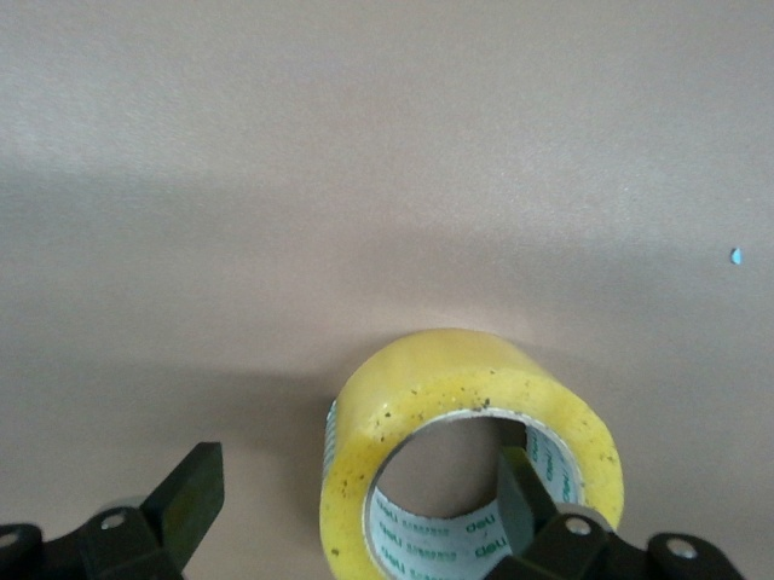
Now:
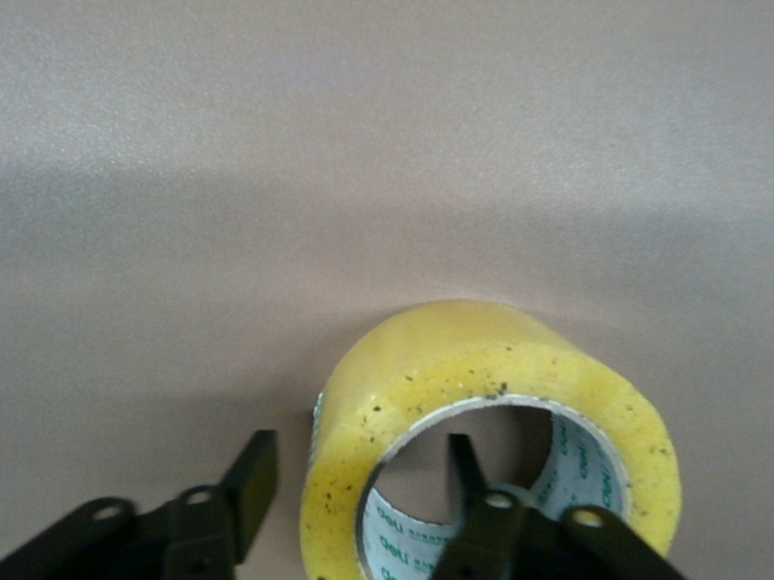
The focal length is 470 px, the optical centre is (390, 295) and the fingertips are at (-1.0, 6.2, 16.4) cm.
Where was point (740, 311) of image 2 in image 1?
[685, 347]
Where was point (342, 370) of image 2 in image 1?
[356, 382]
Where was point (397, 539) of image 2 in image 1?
[393, 526]
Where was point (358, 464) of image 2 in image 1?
[370, 458]
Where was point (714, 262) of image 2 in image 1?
[665, 307]
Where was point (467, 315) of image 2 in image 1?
[460, 343]
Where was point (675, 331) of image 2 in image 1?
[631, 362]
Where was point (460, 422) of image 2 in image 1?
[451, 428]
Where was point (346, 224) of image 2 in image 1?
[352, 248]
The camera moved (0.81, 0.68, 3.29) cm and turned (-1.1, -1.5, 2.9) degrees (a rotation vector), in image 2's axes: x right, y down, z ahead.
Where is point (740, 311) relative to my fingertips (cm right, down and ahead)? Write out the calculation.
Same point in image 1: (685, 347)
Lens distortion: small
Without the rotation = (685, 347) rotated by (1.1, 1.5, -2.9) degrees = (704, 323)
Disparity in x = 704 - 740 = -36 px
Pixels from centre = 704 - 390 = 314 px
Depth = (focal length * move right - pixels from centre * move ahead) / disparity = (470 * 0.81 - 314 * 3.29) / (-36) = (380.7 - 1033.06) / (-36) = -652.36 / (-36) = 18.1 cm
Right of the camera ≈ 13.7 cm
Down from the camera ≈ 0.6 cm
Offset = (right, down, depth) - fingertips = (13.7, 0.6, 18.1) - (-1.0, 6.2, 16.4) = (14.7, -5.6, 1.7) cm
Between the fingers? no
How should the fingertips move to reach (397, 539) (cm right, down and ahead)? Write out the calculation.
Same point in image 1: (393, 526)
Lens distortion: small
Without the rotation = (393, 526) rotated by (1.1, 1.5, -2.9) degrees = (417, 514)
Disparity in y = 514 - 539 = -25 px
Pixels from centre = 514 - 295 = 219 px
Depth = (focal length * move down - pixels from centre * move ahead) / disparity = (470 * 0.68 - 219 * 3.29) / (-25) = (319.6 - 720.51) / (-25) = -400.91 / (-25) = 16.0 cm
Right of the camera = (x - centre x) * depth / focal length = (397 - 390) * 16.0 / 470 = 0.2 cm
Down from the camera = (y - centre y) * depth / focal length = (539 - 295) * 16.0 / 470 = 8.3 cm
Offset = (right, down, depth) - fingertips = (0.2, 8.3, 16.0) - (-1.0, 6.2, 16.4) = (1.2, 2.1, -0.4) cm
Between the fingers? no
